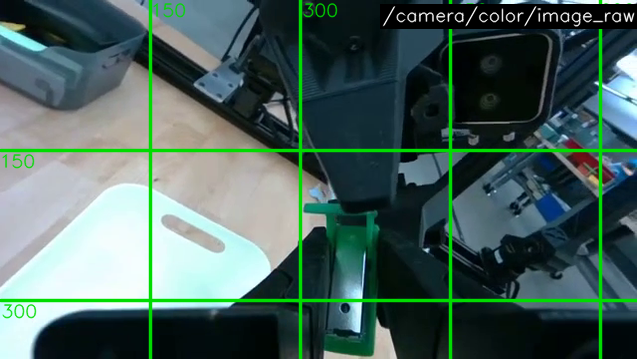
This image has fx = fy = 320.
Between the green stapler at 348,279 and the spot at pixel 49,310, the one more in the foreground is the green stapler at 348,279.
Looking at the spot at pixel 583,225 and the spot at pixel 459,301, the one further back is the spot at pixel 583,225.
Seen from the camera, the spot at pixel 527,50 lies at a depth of 128 mm.
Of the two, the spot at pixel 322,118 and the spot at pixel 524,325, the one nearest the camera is the spot at pixel 524,325.
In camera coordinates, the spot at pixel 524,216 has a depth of 4054 mm.
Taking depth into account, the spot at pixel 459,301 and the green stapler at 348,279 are 42 mm apart.
